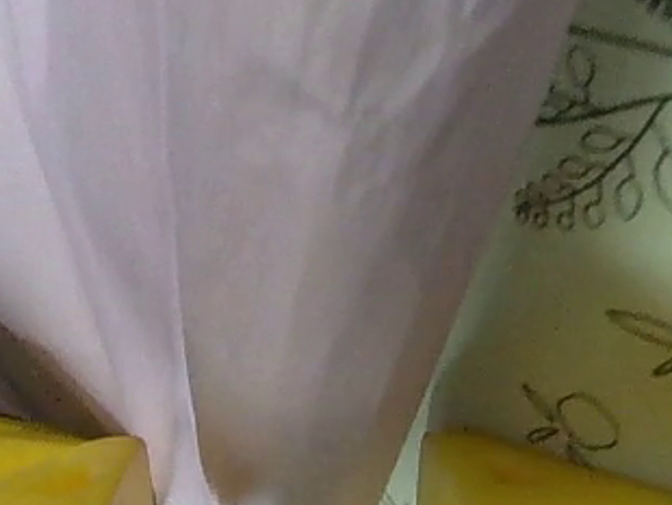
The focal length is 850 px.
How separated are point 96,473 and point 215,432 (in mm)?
23

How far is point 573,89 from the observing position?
2.83 inches

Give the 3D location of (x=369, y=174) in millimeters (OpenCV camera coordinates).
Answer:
(3, -8, 81)

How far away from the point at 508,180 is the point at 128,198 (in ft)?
0.178

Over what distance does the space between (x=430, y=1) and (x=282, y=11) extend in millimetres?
15

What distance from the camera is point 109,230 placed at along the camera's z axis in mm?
118

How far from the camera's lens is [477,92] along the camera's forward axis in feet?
0.246

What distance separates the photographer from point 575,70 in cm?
7.1

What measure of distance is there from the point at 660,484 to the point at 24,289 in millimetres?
104

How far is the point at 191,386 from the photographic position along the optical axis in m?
0.105

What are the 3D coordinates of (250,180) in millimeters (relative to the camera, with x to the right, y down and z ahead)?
(-9, -8, 88)

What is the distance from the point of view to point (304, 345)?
0.091 meters

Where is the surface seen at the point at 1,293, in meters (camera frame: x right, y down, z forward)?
(-0.060, 0.007, 0.148)

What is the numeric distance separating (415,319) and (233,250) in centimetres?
2.1

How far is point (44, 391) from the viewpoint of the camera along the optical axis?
151 millimetres

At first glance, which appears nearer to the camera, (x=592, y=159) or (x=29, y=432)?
(x=592, y=159)

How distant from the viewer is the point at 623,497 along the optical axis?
7.9 centimetres

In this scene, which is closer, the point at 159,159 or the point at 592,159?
the point at 592,159

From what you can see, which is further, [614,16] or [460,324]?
[460,324]

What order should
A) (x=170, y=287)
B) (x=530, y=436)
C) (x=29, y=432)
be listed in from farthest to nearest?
(x=29, y=432) > (x=170, y=287) > (x=530, y=436)

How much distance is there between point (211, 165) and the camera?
91 mm

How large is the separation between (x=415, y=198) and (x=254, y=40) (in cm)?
2.2

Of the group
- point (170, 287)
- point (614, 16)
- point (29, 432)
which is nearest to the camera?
point (614, 16)
